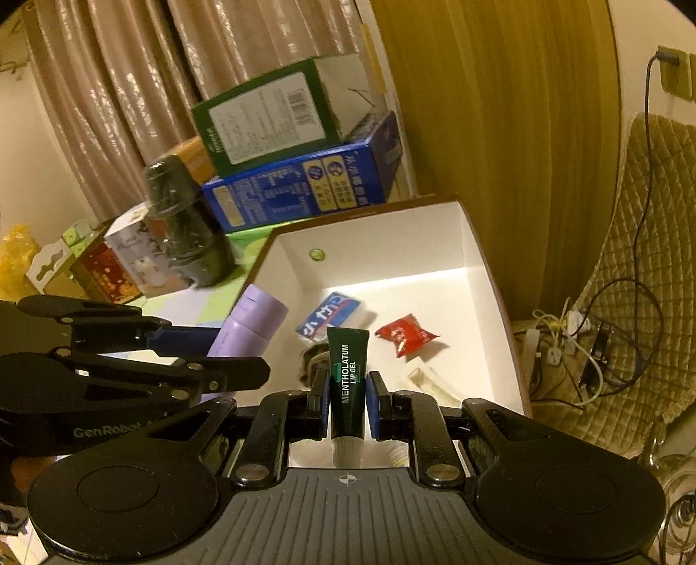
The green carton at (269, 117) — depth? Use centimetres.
36.7
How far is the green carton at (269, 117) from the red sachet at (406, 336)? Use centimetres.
32.3
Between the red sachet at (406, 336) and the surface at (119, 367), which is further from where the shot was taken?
red sachet at (406, 336)
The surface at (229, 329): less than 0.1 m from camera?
No.
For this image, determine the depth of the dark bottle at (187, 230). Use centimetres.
51.8
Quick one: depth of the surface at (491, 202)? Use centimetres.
62.5
